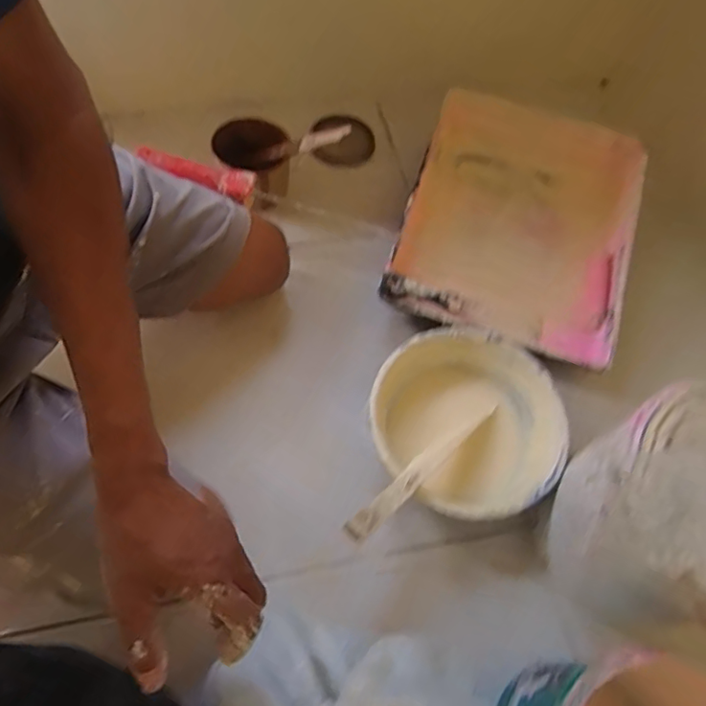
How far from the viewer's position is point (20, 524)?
14.52 inches

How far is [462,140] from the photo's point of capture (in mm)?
832

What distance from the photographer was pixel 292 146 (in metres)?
0.699

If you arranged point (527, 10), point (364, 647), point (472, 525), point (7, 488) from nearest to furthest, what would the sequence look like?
1. point (7, 488)
2. point (364, 647)
3. point (472, 525)
4. point (527, 10)

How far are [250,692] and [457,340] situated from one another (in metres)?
0.402

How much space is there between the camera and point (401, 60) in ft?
3.543

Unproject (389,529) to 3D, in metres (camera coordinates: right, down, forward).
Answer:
(0.037, 0.185, 0.565)

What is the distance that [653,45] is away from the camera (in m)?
0.877

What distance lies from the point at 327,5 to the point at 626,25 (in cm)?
46.3

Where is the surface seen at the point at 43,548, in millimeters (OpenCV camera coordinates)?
(-224, 142, 379)

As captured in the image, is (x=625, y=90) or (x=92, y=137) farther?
(x=625, y=90)

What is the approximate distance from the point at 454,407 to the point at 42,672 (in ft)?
1.486

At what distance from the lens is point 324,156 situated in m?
0.806

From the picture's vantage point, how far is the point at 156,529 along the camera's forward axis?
0.311 meters

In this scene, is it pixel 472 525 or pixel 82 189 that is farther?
pixel 472 525

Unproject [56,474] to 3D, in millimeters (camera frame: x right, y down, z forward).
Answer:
(-216, 89, 383)

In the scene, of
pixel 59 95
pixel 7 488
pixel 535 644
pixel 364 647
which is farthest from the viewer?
pixel 535 644

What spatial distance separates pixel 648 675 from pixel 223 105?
2.844 feet

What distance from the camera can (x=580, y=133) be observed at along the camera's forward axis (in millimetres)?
788

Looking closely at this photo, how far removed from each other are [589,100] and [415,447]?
82.6cm

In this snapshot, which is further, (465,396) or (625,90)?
(625,90)

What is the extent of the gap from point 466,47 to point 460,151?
1.511 ft

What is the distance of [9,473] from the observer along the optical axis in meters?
0.371
